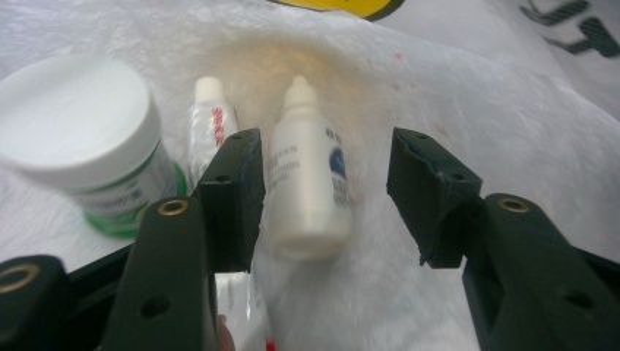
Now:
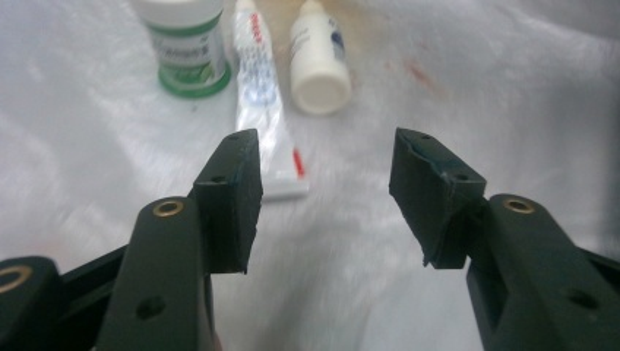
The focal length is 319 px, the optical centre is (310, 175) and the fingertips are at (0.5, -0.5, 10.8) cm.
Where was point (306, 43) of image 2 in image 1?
[294, 170]
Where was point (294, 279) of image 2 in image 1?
out of view
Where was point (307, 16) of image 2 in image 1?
[296, 124]
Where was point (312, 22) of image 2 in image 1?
[302, 134]
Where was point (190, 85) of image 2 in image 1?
[123, 225]
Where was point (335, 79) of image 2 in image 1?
[334, 234]
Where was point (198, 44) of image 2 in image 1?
[124, 192]
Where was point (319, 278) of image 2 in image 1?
out of view
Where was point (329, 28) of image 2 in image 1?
[327, 143]
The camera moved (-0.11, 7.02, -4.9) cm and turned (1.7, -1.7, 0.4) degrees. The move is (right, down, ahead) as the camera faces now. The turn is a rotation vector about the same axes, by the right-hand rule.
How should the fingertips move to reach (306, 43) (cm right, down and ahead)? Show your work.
In image 1: (294, 170)
Lens distortion: small
Corrected for the turn = (294, 170) rotated by (-1.7, 1.7, -0.4) degrees = (303, 180)
Disparity in y = 180 − 43 = 137 px
Pixels from centre = 180 − 175 = 5 px
Depth = (focal length × move down − pixels from centre × move ahead) ÷ disparity = (319 × 7.02 − 5 × (-4.9)) ÷ 137 = (2239.38 − (-24.5)) ÷ 137 = 2263.88 ÷ 137 = 16.5 cm
Right of the camera = (x − centre x) × depth ÷ focal length = (306 − 310) × 16.5 ÷ 319 = -0.2 cm
Down from the camera = (y − centre y) × depth ÷ focal length = (43 − 175) × 16.5 ÷ 319 = -6.8 cm
From the fingertips = (right, down, depth) − fingertips = (-0.2, -6.8, 16.5) − (0.5, -0.5, 10.8) = (-0.7, -6.3, 5.7) cm
Between the fingers? no
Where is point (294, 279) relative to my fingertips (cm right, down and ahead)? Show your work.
In image 1: out of view, so can't triangulate
Estimated depth ≈ 12.8 cm
Right of the camera = (x − centre x) × depth ÷ focal length = (294 − 310) × 12.8 ÷ 319 = -0.6 cm
Down from the camera = (y − centre y) × depth ÷ focal length = (279 − 175) × 12.8 ÷ 319 = 4.2 cm
From the fingertips = (right, down, depth) − fingertips = (-0.6, 4.2, 12.8) − (0.5, -0.5, 10.8) = (-1.1, 4.7, 2.0) cm
Between the fingers? no
